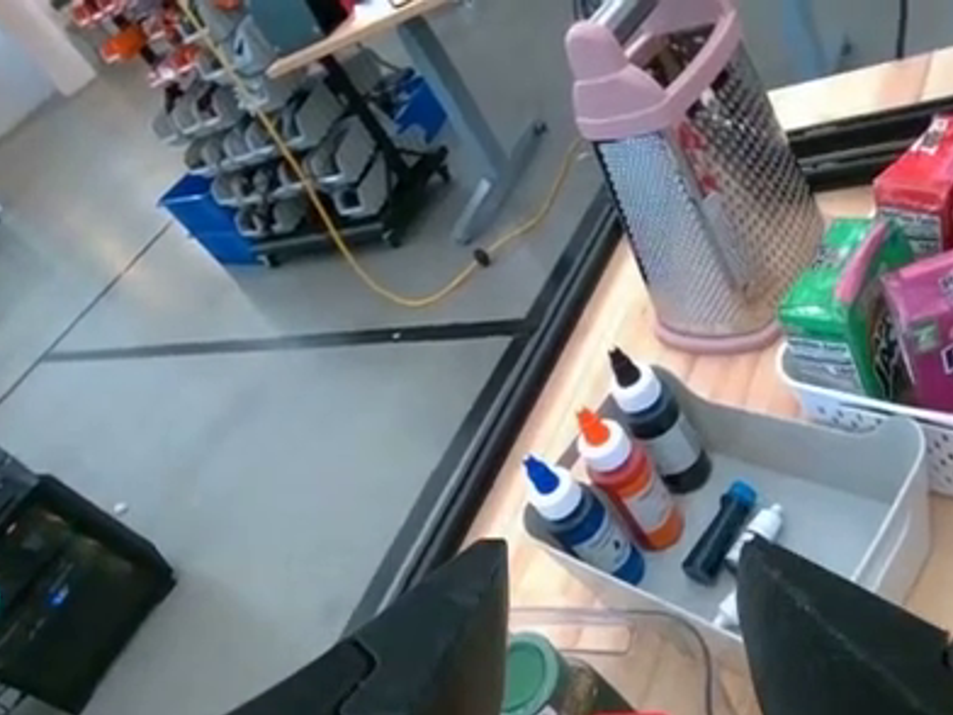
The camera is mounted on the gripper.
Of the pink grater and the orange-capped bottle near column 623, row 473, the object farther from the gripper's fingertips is the pink grater.
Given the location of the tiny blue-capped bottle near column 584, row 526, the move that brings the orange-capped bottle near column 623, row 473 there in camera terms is 0.022 meters to the left, 0.030 meters down and 0.003 meters back.
